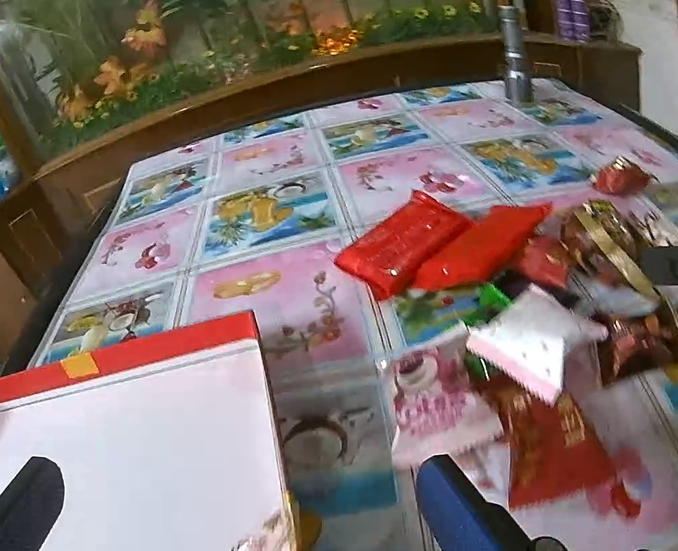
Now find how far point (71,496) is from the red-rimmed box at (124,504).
1.5 in.
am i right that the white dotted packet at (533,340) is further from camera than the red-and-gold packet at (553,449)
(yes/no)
Yes.
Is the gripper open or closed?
The gripper is open, with its two fingers spread apart.
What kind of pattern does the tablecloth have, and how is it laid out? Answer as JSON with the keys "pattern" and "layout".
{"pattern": "printed pictures of fruit and flowers", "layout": "grid of squares"}
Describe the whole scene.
A table covered with a colourful printed cloth holds a pile of wrapped snacks and sweets on the right and a white box with a red edge on the left. A metal cylinder stands near the far edge of the table. Behind the table is a wooden ledge below a panel showing orange flowers and green plants.
